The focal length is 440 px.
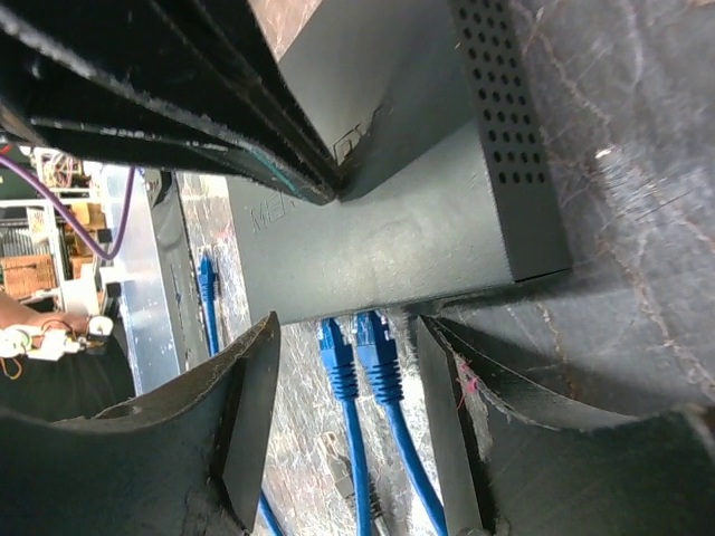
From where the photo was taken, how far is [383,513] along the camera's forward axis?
0.626 feet

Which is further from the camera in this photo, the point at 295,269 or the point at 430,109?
the point at 295,269

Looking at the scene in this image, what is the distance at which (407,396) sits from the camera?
16.7 cm

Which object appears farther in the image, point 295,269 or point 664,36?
point 295,269

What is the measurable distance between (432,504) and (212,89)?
0.139 meters

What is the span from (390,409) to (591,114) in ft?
0.354

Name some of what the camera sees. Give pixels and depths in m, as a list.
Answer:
- switch ports [372, 293]: 0.134 m

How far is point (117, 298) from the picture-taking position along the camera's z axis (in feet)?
2.736

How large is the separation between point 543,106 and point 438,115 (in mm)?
28

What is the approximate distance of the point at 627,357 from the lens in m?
0.100

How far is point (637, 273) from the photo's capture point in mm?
96

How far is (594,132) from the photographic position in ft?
0.326

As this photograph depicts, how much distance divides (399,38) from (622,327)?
89 millimetres

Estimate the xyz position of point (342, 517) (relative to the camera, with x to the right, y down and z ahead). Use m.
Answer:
(-0.007, 0.128, 0.224)

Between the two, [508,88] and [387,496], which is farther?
[387,496]

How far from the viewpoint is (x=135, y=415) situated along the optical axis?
7.1cm

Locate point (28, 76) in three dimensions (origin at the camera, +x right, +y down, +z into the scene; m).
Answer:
(-0.068, -0.040, 0.091)

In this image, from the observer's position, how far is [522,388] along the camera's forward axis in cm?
8.6
